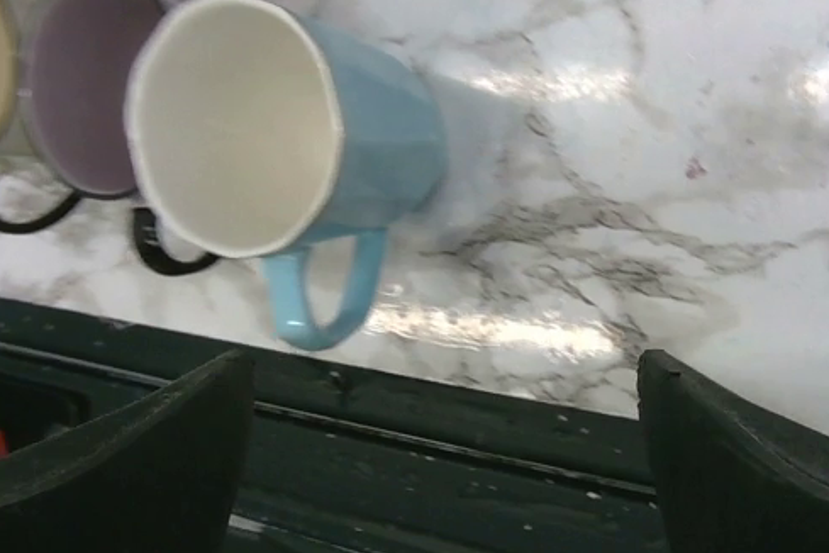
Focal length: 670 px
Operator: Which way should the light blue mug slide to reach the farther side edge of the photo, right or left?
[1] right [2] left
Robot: [1]
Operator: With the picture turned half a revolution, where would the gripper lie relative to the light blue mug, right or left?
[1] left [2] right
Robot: [1]
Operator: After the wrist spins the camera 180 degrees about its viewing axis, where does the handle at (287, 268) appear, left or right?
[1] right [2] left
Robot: [1]
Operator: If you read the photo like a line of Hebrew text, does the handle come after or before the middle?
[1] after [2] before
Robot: [1]
